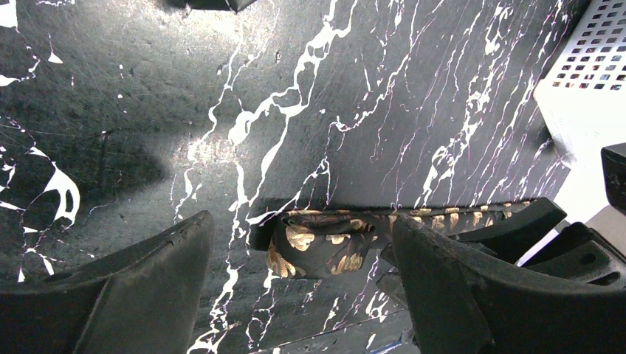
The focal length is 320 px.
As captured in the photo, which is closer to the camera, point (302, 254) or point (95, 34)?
point (95, 34)

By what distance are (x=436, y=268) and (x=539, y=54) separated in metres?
0.385

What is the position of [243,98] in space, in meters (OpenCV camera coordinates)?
(-0.034, -0.044, 0.173)

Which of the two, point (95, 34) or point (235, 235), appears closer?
point (95, 34)

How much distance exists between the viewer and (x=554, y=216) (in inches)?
8.10

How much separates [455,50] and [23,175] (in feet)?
0.974

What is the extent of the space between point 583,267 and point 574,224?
50mm

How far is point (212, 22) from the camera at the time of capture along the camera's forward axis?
0.148 metres

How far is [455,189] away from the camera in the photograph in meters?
0.371

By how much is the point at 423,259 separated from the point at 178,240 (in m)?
0.083

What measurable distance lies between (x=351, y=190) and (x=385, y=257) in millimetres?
58

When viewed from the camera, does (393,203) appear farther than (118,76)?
Yes

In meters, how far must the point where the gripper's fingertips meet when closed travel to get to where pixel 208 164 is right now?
0.064

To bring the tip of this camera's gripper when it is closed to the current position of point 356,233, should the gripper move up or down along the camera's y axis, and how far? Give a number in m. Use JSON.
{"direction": "down", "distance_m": 0.020}

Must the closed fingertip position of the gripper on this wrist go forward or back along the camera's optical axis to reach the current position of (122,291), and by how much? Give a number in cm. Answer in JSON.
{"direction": "back", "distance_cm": 7.5}

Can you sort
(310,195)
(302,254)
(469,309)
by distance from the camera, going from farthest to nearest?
(310,195) → (302,254) → (469,309)

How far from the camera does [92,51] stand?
12.6cm

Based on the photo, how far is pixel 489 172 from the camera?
41.0 cm

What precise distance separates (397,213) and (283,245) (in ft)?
0.471

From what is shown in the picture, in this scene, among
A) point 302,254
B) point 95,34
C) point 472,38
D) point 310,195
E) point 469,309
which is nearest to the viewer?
point 469,309

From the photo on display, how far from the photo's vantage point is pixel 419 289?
11.2 cm

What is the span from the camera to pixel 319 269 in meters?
0.208

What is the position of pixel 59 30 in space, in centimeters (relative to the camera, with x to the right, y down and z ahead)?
(-9.3, -5.6, 11.8)

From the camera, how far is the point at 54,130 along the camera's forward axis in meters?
0.129

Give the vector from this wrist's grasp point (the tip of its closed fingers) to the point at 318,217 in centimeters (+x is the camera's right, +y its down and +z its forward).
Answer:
(1.0, 0.9, 7.8)

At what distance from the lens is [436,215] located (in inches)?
13.64

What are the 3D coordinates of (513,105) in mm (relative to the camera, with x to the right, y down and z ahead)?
(243, -88, 371)
